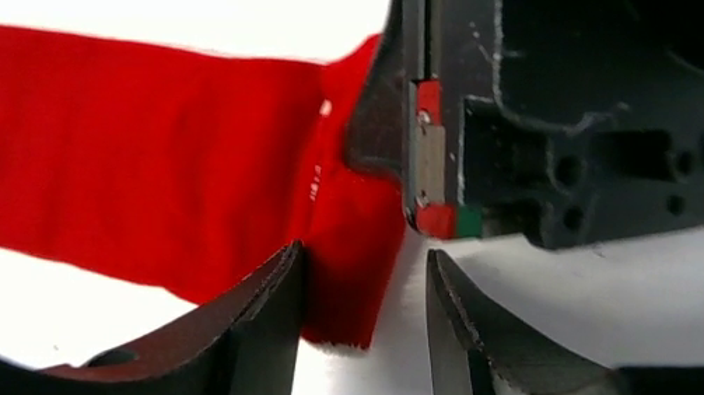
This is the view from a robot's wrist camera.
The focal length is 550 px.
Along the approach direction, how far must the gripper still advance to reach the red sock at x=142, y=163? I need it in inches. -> About 1.5 in, forward only.
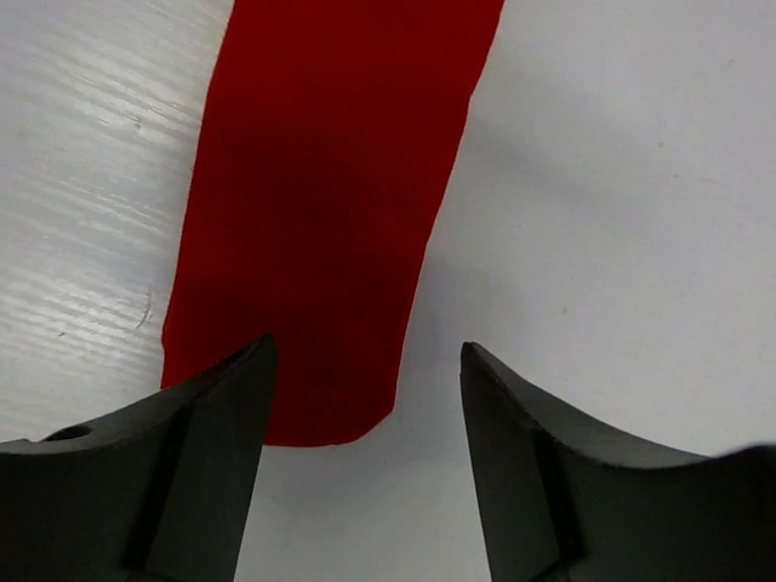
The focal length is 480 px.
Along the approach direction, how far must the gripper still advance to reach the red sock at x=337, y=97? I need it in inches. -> About 2.1 in, forward only.
